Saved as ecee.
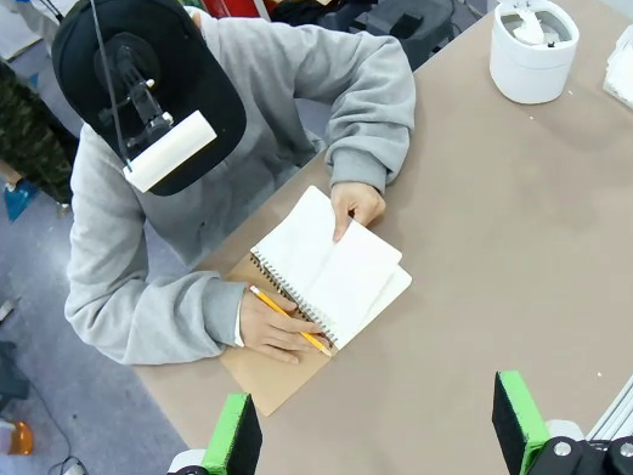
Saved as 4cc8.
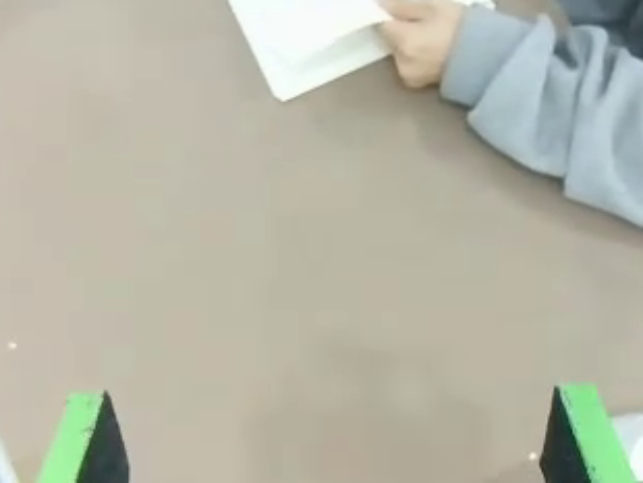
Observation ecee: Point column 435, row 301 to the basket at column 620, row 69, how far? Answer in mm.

587 mm

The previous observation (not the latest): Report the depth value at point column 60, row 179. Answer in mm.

1785 mm

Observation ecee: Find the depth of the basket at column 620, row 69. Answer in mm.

653 mm

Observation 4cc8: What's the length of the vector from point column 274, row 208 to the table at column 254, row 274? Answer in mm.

56 mm

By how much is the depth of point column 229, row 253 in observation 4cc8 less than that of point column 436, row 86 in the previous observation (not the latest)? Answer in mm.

131 mm

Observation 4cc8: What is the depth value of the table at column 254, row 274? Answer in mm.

592 mm

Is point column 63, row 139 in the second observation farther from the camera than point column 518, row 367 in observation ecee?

Yes

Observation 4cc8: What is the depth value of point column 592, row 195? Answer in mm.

553 mm

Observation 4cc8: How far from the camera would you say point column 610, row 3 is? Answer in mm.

796 mm

